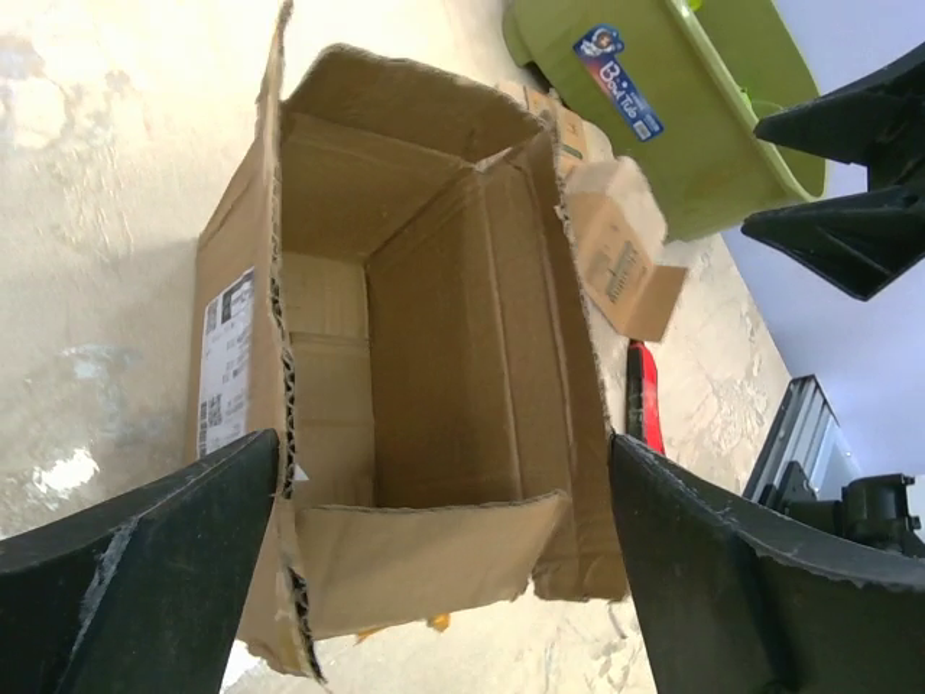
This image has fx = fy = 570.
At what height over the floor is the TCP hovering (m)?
0.210
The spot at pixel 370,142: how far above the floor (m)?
0.126
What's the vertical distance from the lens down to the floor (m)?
0.330
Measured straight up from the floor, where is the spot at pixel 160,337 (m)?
0.000
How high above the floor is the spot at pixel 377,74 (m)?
0.166
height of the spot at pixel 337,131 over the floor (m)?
0.126
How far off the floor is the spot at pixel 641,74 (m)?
0.107
